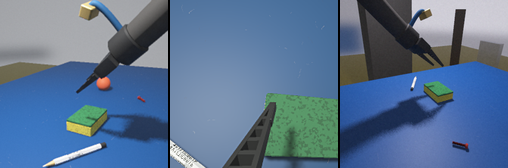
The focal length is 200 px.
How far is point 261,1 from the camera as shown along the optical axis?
0.33 m

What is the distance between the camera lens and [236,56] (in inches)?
11.76

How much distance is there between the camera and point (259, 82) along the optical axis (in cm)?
28.6

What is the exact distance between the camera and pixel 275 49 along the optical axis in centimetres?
30.1

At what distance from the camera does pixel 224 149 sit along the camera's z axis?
26.4 centimetres

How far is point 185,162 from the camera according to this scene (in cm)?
25.2

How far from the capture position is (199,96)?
0.929 ft

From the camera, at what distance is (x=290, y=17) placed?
0.32m

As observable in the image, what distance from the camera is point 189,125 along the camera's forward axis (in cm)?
27.3
